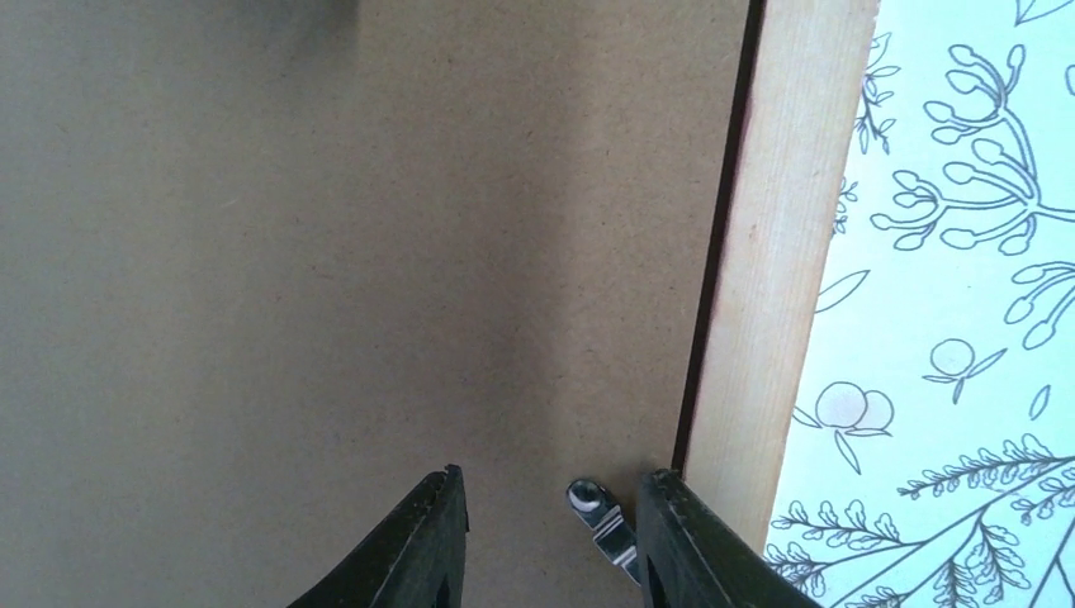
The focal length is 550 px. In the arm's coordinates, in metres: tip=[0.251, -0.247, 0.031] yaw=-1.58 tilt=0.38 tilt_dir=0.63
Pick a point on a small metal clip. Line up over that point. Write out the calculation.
Small metal clip: at (591, 500)
Spot straight below the gripper: (568, 464)
Offset right in the picture ≈ 0.005 m
Offset up in the picture ≈ -0.007 m
Picture right, in the arm's axes = (cos(yaw), sin(yaw)) = (cos(-1.58), sin(-1.58)) = (-0.009, -1.000)
Picture up, in the arm's axes = (-sin(yaw), cos(yaw)) = (1.000, -0.009)
Move = offset right · picture right + offset up · picture up = 0.005 · (-0.009, -1.000) + (-0.007) · (1.000, -0.009) = (-0.007, -0.005) m
Target = tip + move = (0.251, -0.247) + (-0.007, -0.005) = (0.244, -0.252) m
Distance to move = √((-0.007)² + (-0.005)²) = 0.009 m
Already lined up (within 0.02 m)? 0.009 < 0.02, so yes
